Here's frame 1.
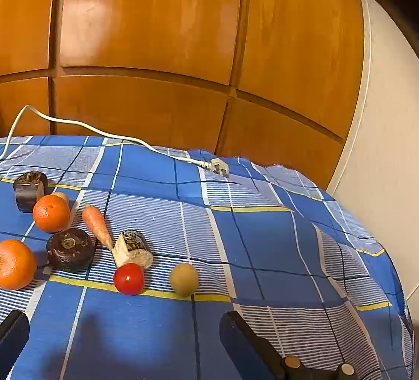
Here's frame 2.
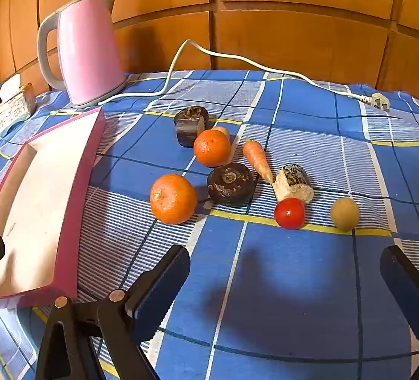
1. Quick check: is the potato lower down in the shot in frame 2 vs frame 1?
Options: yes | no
no
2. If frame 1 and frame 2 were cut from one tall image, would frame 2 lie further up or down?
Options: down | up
down
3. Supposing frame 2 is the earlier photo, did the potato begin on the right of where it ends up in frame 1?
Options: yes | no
yes
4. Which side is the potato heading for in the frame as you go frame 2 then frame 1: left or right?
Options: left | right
left
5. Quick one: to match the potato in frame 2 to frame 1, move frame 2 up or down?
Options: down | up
down
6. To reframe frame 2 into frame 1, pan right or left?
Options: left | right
right
